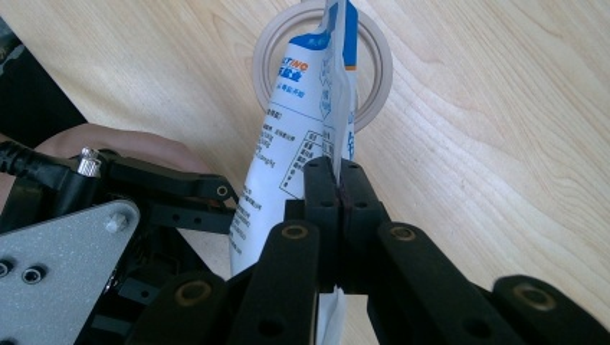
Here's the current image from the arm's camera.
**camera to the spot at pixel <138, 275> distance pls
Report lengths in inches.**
That's 5.7 in.

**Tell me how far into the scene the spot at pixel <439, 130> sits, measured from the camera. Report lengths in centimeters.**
The depth is 26.9 cm.

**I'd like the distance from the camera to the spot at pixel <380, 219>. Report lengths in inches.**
3.1 in or so.

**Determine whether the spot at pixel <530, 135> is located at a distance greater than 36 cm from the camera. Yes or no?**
no

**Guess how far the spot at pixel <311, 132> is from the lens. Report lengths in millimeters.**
134 mm or so.

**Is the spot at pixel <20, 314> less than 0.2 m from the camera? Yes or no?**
yes

